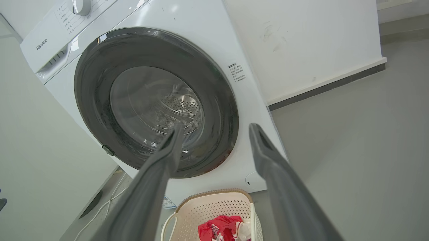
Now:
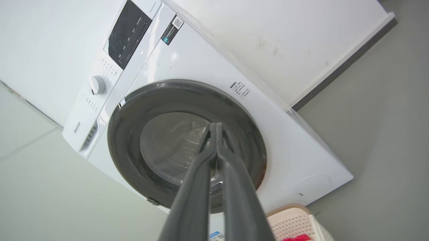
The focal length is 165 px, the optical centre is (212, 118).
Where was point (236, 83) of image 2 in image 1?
[235, 64]
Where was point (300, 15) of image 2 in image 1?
[313, 24]
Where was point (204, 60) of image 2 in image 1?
[212, 27]
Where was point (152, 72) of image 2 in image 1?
[152, 15]
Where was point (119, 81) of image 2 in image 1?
[109, 10]
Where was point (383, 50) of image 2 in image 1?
[363, 87]
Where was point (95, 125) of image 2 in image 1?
[64, 49]
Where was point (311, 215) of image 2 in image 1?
[252, 203]
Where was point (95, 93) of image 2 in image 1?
[75, 13]
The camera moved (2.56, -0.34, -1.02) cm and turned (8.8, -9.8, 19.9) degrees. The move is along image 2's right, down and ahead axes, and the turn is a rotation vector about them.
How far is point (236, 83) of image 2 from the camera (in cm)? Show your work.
In image 1: (235, 64)
Lens distortion: small
Corrected for the turn = (235, 64) rotated by (-8.8, 9.8, -19.9) degrees = (247, 80)
Disparity in x = 247 − 236 = 11 px
Pixels from centre = 247 − 212 = 35 px
Depth = (focal length × move right − pixels from centre × move ahead) ÷ disparity = (165 × 2.56 − 35 × (-1.02)) ÷ 11 = (422.4 − (-35.7)) ÷ 11 = 458.1 ÷ 11 = 41.6 cm
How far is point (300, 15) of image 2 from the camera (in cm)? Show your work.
In image 1: (313, 24)
Lens distortion: small
Corrected for the turn = (313, 24) rotated by (-8.8, 9.8, -19.9) degrees = (308, 14)
Disparity in x = 308 − 300 = 8 px, too small to triangulate
Depth by eye ≈ 83.7 cm
